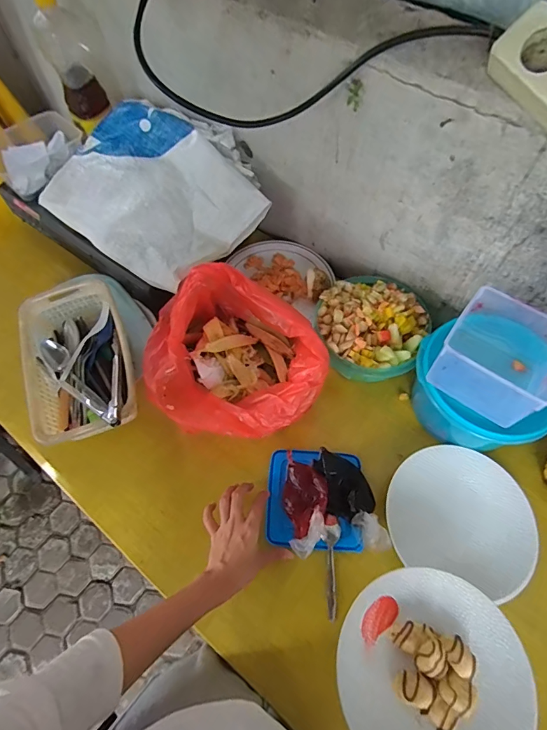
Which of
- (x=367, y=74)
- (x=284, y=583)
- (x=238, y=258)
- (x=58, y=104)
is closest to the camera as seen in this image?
(x=367, y=74)

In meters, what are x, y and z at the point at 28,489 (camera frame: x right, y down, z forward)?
(-0.819, 0.415, 1.366)

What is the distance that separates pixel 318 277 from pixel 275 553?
1.516 ft

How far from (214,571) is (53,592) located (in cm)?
104.8

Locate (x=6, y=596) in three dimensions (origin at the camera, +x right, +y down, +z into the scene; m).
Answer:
(-0.809, 0.701, 1.239)

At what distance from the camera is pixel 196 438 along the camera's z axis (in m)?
0.66

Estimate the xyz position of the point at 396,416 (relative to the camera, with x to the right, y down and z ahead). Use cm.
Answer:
(20.2, 8.5, 67.2)

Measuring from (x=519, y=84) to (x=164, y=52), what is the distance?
541 millimetres

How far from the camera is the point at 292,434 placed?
2.170 ft

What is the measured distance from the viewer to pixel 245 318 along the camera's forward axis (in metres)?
0.73

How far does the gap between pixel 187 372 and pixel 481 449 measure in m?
0.46

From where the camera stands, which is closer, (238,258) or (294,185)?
(294,185)

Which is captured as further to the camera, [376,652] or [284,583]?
[284,583]

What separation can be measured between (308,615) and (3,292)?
0.78 m

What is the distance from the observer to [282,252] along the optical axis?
0.82 m

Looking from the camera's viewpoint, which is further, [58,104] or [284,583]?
[58,104]

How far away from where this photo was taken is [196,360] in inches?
24.98

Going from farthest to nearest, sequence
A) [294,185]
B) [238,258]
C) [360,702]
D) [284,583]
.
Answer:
[238,258]
[294,185]
[284,583]
[360,702]

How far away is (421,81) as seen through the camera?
0.46 meters

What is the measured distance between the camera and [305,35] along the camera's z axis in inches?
19.91

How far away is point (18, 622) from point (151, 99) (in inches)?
56.79

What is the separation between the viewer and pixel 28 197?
2.534 feet

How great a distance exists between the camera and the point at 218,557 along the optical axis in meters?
0.53
